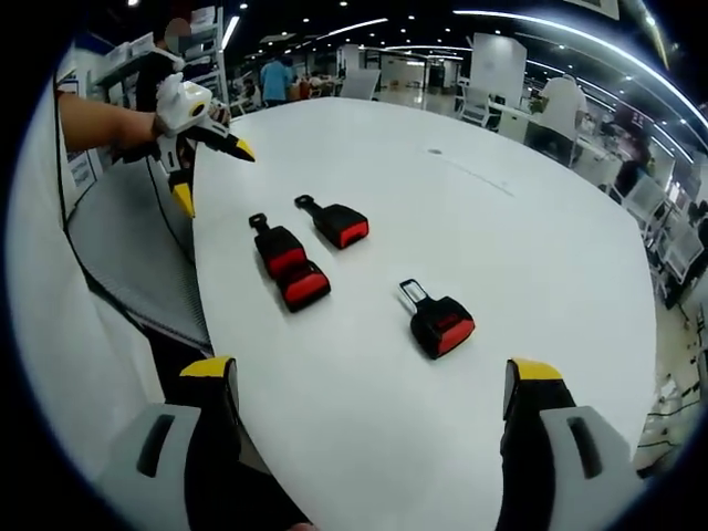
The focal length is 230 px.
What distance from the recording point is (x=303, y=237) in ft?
1.091

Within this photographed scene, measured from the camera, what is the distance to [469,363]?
0.647 feet

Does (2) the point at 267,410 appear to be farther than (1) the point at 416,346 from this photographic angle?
No

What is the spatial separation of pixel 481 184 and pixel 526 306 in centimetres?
36.2

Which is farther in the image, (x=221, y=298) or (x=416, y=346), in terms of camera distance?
(x=221, y=298)

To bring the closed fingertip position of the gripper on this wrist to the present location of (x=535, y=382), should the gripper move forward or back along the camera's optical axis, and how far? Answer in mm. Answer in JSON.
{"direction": "back", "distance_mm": 59}

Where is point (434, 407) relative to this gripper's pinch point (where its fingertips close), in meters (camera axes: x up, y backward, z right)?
(-0.062, -0.044, 0.060)

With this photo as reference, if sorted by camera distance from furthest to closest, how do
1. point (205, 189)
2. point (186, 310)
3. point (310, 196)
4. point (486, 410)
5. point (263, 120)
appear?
point (263, 120) → point (205, 189) → point (310, 196) → point (186, 310) → point (486, 410)

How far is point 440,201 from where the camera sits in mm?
414

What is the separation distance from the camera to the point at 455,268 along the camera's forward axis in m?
0.289

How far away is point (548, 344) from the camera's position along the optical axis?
7.85 inches

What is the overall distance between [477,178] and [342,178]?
0.337m

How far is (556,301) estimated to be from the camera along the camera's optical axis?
0.795ft

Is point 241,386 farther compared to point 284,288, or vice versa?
point 284,288

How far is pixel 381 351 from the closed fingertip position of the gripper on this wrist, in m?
0.090

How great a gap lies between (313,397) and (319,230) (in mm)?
229

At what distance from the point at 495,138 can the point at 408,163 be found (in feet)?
2.057

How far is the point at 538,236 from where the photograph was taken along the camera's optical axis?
13.78 inches

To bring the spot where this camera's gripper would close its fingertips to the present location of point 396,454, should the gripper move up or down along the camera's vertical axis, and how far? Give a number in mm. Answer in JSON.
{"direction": "down", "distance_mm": 90}

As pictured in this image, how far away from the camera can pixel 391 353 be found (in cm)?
21.0

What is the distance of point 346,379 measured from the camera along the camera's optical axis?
7.52 inches

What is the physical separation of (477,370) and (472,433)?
0.064 metres

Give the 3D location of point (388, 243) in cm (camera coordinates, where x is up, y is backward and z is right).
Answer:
(3.0, -32.3, 4.0)

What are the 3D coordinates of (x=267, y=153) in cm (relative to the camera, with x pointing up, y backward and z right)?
(33.0, -59.6, -27.4)

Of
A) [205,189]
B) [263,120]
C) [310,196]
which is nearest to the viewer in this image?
[310,196]

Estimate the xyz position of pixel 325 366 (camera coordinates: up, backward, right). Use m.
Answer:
(-0.093, -0.200, -0.032)
